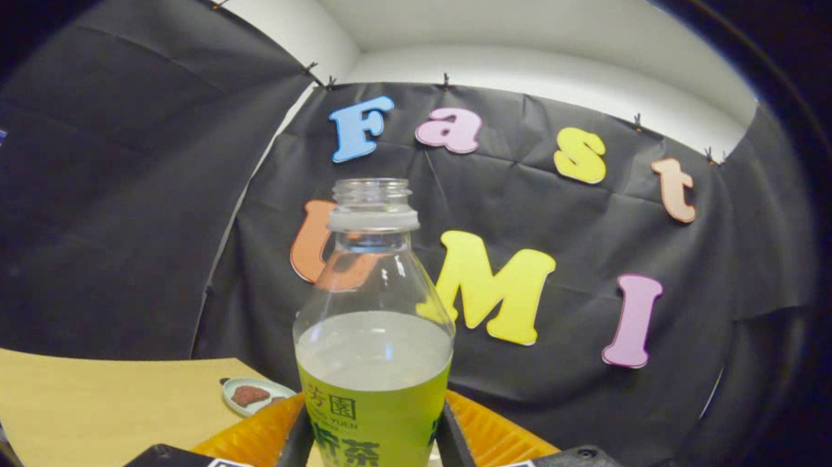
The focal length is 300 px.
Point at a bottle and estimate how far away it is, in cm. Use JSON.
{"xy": [373, 326], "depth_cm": 9.8}
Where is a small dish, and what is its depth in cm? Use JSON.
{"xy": [274, 388], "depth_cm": 69.8}
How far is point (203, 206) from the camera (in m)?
0.880
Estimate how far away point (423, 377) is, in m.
0.099
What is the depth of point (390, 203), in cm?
10.2
